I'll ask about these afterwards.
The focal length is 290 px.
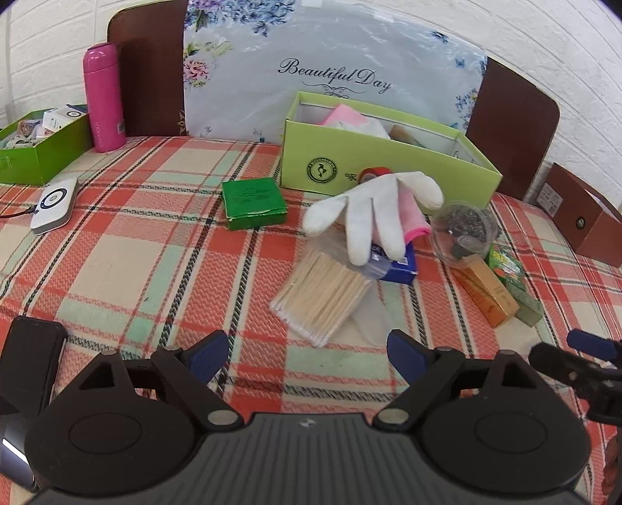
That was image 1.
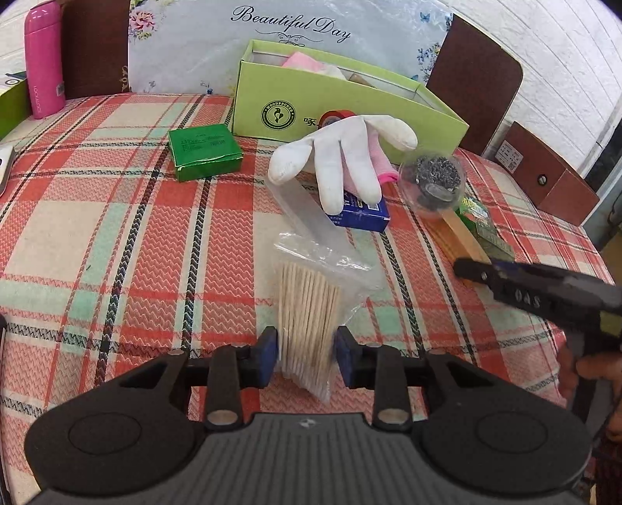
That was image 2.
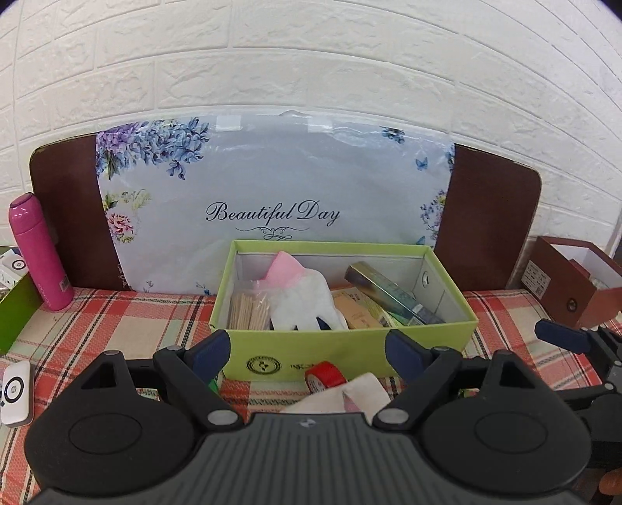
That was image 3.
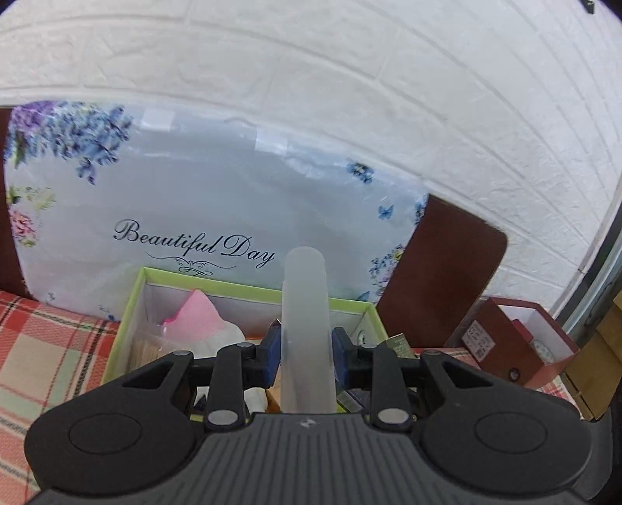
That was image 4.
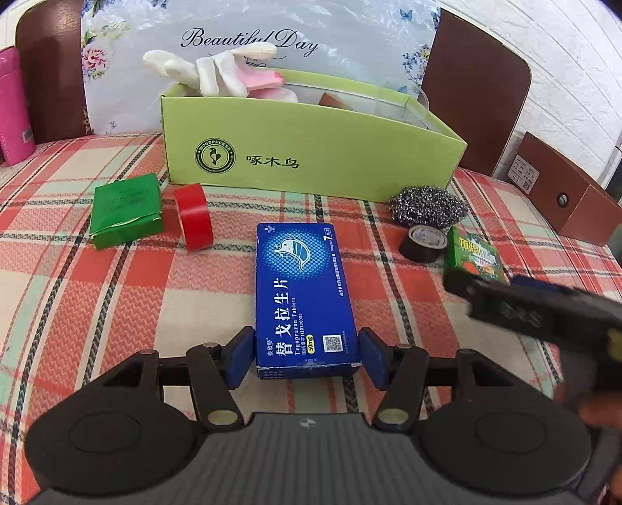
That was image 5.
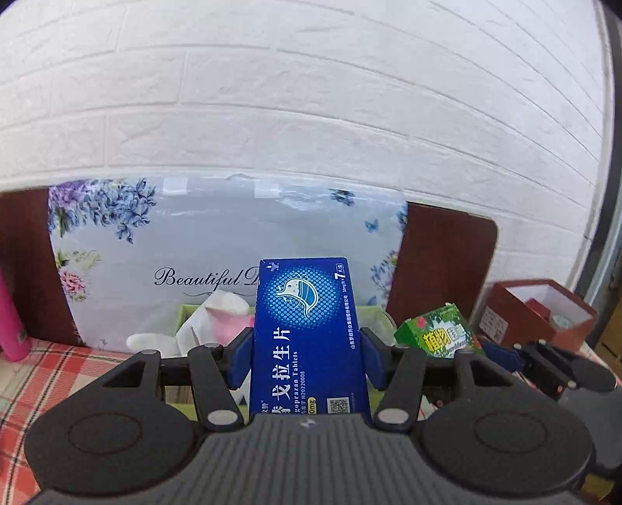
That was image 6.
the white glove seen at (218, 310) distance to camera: 32.2 cm
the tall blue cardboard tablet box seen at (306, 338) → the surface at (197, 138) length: 28.0 cm
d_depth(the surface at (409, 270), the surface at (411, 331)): 22.7 cm
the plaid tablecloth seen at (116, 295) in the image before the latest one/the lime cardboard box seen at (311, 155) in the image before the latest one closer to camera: the plaid tablecloth
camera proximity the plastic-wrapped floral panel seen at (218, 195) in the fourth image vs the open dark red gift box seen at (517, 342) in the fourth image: the plastic-wrapped floral panel
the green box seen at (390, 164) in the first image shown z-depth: 30.7 cm
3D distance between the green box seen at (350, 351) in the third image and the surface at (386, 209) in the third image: 19.8 cm
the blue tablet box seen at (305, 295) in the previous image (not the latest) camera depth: 16.3 cm
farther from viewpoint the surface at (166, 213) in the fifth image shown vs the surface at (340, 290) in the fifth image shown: the surface at (166, 213) in the fifth image shown
